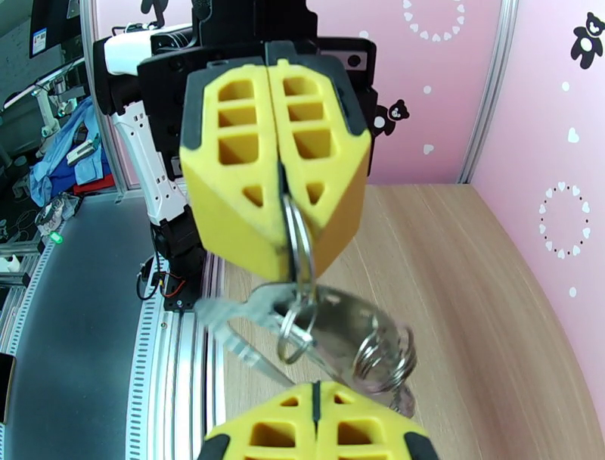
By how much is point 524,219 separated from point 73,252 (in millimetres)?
1110

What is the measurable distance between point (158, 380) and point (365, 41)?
50.7cm

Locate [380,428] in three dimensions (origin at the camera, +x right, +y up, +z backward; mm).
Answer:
(16, -46, -67)

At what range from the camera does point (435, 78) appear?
700 millimetres

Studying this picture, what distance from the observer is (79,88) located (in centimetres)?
61.5

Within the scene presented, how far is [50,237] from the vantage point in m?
0.591

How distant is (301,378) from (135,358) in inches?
10.95

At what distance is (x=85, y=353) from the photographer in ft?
1.383

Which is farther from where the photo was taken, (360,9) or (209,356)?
(360,9)

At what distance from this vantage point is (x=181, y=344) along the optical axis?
47.1 centimetres

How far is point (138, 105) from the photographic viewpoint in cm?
37.7

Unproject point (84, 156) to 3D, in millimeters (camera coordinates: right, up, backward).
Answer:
(-679, 245, -717)

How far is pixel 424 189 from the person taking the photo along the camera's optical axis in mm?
830

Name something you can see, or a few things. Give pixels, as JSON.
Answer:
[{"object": "keys", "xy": [243, 350]}, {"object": "oval metal tag", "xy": [343, 321]}, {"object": "keyring", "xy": [299, 240]}]

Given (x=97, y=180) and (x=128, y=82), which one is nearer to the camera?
(x=128, y=82)

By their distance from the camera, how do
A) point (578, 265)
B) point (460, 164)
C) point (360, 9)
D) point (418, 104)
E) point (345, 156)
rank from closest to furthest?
point (345, 156) < point (578, 265) < point (360, 9) < point (418, 104) < point (460, 164)

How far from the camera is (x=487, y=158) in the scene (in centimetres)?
81.7

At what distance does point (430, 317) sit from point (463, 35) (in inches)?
27.28
